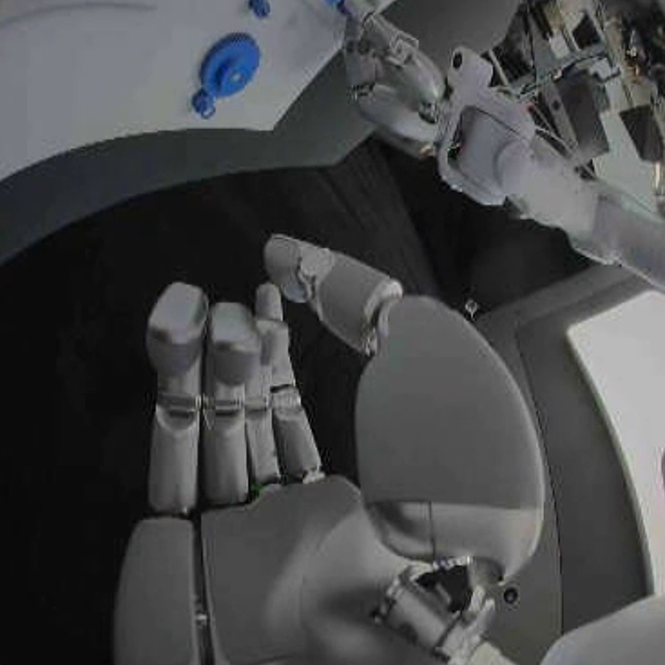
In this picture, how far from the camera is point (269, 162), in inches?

18.0 in.

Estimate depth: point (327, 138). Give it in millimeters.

542 mm.

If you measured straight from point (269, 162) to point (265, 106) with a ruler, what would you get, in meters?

0.193 m.

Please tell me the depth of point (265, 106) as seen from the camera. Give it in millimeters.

273 mm.

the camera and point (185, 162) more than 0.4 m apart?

No.

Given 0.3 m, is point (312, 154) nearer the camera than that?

No.

